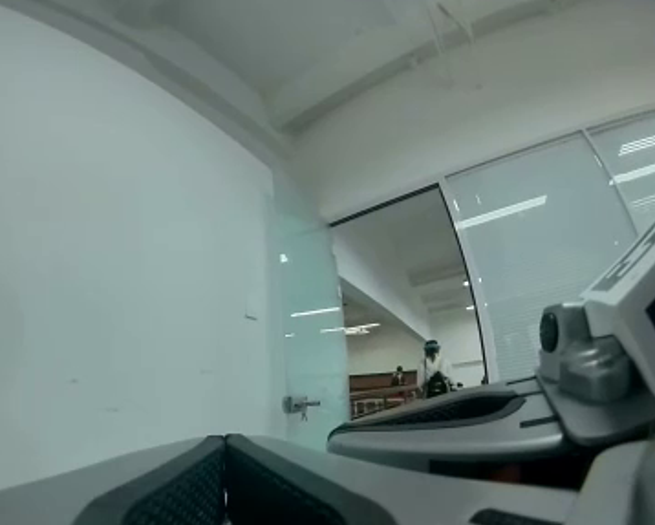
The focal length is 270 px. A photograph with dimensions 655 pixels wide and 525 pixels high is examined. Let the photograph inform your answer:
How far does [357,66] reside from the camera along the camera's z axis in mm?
2301

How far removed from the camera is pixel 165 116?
115.2 cm

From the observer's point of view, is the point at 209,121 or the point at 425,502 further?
the point at 209,121

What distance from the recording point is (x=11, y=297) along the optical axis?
1.306 feet

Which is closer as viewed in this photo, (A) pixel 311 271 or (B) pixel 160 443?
(B) pixel 160 443

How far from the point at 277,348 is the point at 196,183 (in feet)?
3.050

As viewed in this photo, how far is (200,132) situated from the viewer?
1359 millimetres

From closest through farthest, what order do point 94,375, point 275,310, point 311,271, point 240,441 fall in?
point 240,441, point 94,375, point 275,310, point 311,271

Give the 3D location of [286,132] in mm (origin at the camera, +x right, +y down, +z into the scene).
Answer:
(-349, -1313, 2729)

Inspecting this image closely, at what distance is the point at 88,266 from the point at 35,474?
635 millimetres

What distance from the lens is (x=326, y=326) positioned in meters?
1.865

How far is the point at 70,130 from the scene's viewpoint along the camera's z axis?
676mm

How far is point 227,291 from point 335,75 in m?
2.214

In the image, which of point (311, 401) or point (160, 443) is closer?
point (160, 443)

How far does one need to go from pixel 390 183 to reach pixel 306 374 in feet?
4.982

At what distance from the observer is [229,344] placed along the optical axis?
1093 mm

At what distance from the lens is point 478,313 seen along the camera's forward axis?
1713mm

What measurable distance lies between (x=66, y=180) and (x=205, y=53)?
1957mm

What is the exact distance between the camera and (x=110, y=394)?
0.574 metres

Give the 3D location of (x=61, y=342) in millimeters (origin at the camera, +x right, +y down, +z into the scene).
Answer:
(-700, 205, 490)

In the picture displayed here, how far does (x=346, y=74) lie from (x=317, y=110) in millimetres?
429

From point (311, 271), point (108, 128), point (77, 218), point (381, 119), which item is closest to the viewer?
point (77, 218)

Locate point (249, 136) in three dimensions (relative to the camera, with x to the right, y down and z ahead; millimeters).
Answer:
(-599, -1097, 2250)
